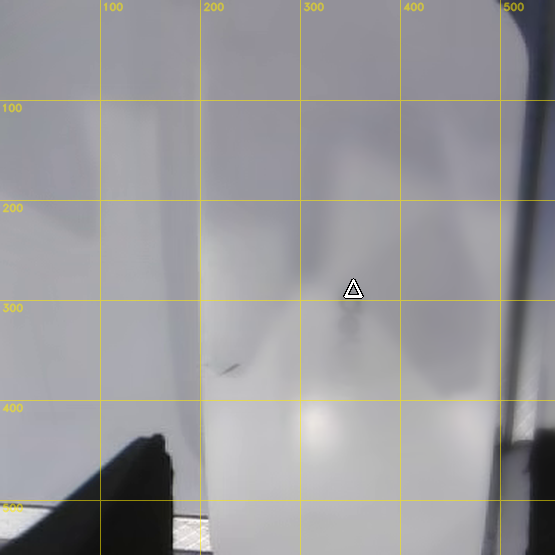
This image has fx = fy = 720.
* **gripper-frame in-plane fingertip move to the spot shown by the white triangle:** right by 0.1 in, up by 0.9 in
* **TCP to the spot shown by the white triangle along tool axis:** 1.2 in
